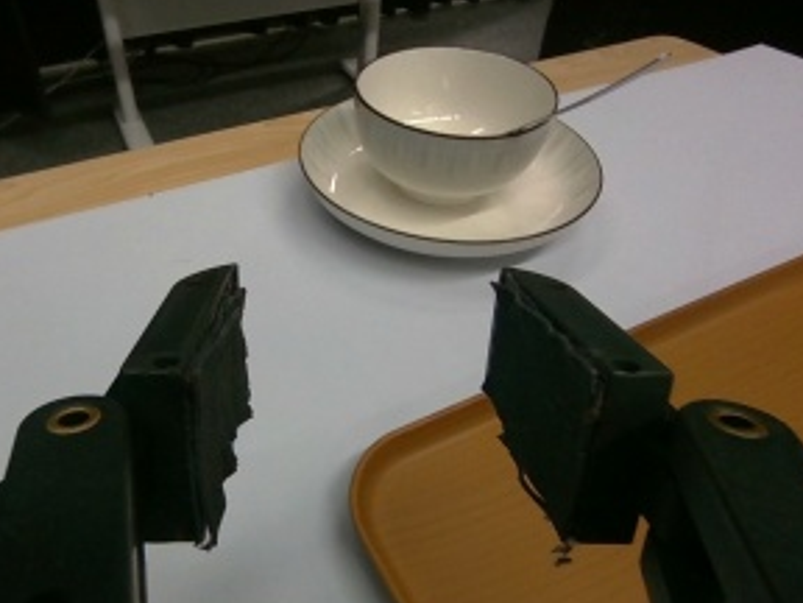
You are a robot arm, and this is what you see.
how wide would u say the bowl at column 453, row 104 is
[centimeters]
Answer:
approx. 9.9 centimeters
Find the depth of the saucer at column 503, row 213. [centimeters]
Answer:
approx. 36.8 centimeters
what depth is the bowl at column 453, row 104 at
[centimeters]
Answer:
approx. 39.1 centimeters
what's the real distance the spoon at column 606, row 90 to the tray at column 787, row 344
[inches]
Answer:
approx. 11.4 inches
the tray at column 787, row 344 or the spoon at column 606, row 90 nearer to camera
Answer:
the tray
